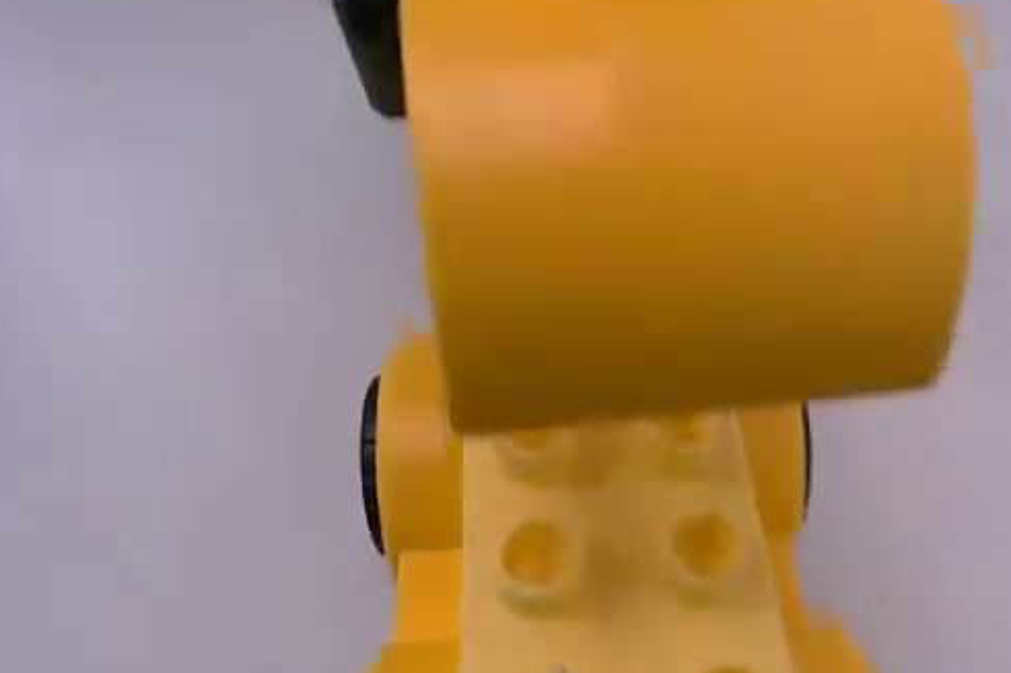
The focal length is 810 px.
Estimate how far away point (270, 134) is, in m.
0.19
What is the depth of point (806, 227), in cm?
4.7
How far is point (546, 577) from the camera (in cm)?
7.4
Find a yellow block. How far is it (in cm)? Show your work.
Pixel: (696, 145)
Edges: (421, 186), (972, 149)
Size in the image = sqrt((972 - 421)^2 + (186 - 149)^2) = 552 px
Real size ≈ 3.2 cm
Depth = focal length * real size / size in the image = 810 * 3.2 / 552 = 4.7 cm
